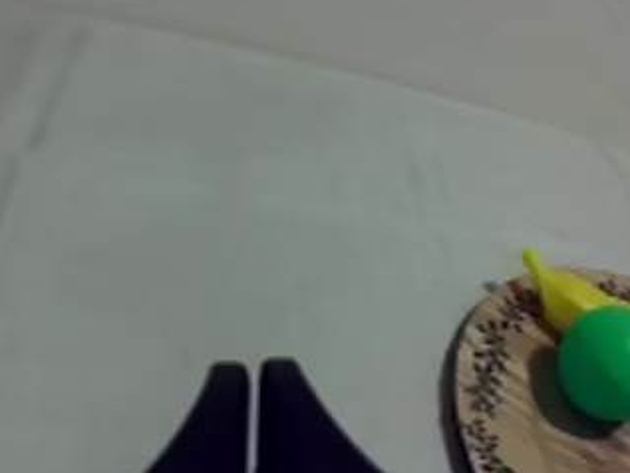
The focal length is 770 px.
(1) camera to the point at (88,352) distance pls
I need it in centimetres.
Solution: 35.2 centimetres
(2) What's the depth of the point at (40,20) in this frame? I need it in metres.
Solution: 0.599 metres
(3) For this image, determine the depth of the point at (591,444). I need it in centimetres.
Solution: 40.0 centimetres
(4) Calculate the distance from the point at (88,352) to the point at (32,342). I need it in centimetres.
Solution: 2.7 centimetres
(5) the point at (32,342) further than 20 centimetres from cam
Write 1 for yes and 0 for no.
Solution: 1
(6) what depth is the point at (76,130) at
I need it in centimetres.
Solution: 49.4 centimetres
